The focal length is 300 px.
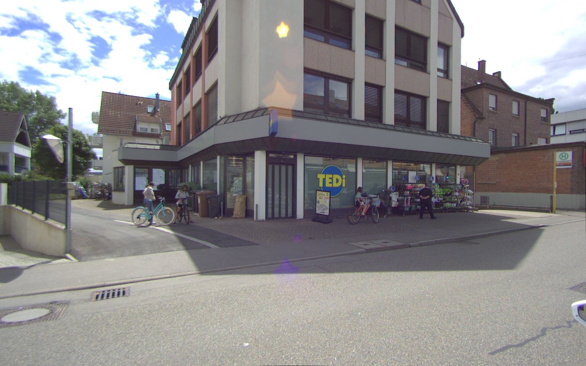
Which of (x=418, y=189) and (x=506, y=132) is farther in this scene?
(x=506, y=132)

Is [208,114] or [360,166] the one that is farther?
[208,114]

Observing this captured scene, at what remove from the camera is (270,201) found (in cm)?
1155

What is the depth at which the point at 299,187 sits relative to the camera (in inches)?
473

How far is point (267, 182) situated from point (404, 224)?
17.7 feet

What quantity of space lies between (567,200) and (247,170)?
842 inches

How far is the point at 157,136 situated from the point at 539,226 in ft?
119

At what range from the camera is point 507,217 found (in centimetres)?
1394

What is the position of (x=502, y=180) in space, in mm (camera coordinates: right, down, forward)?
(16133, -355, 23344)

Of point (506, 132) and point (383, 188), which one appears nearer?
point (383, 188)

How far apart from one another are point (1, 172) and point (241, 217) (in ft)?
143

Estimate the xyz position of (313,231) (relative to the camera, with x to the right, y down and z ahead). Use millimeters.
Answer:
(584, 1403, 9580)

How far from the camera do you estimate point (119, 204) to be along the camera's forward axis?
19348 mm

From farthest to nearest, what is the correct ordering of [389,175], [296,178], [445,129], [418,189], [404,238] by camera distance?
[445,129] > [389,175] > [418,189] > [296,178] > [404,238]

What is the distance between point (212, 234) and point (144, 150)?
14274 mm

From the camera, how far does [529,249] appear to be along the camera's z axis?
7.81 meters

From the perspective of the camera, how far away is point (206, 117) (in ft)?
51.5

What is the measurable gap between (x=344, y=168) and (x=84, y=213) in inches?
475

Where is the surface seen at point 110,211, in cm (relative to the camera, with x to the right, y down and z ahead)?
(-950, 128, 1545)

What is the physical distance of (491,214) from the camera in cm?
1514

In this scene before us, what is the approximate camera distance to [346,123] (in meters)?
11.9

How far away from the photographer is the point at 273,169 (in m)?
11.6

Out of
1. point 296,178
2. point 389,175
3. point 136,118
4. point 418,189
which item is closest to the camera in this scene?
point 296,178
